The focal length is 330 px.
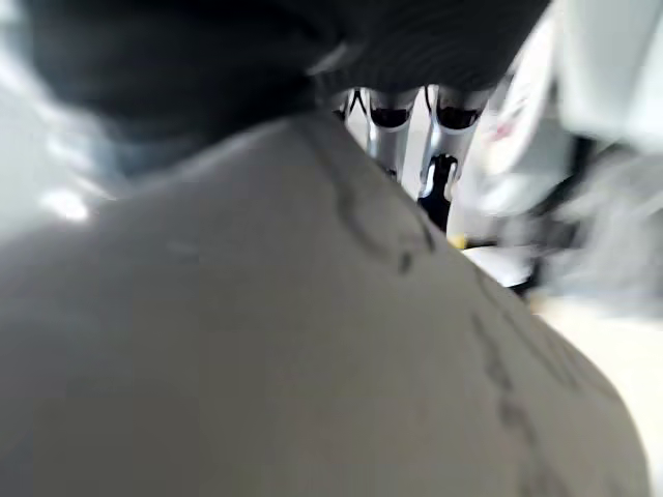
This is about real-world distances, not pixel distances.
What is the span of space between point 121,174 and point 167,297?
7.6 cm

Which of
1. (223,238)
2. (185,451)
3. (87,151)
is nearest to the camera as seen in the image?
(185,451)

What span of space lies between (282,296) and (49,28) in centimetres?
10.0

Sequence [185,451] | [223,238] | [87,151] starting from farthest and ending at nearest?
[87,151] → [223,238] → [185,451]

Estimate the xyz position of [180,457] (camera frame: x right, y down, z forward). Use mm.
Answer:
(-32, 45, 76)

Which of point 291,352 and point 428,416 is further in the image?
point 428,416

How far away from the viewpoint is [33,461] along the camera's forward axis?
2.91 inches

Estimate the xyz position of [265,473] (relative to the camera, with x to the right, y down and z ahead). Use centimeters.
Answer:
(-1.4, 5.7, 8.9)

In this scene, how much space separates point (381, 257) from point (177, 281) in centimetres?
6.5

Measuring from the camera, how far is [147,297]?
0.070 metres

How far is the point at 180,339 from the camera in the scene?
0.068 m

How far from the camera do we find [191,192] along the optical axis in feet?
0.292

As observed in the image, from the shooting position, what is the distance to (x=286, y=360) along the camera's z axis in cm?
7.9

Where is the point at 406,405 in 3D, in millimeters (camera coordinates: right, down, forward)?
(34, 54, 124)

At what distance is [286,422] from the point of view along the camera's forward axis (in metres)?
0.073

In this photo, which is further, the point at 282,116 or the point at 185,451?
the point at 282,116

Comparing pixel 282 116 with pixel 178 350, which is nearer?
pixel 178 350

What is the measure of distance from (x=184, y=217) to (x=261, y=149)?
0.134 feet

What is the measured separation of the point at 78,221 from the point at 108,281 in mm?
21

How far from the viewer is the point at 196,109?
116mm

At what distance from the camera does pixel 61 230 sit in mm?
74

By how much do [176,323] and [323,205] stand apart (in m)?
0.060

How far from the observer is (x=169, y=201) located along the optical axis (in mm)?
85
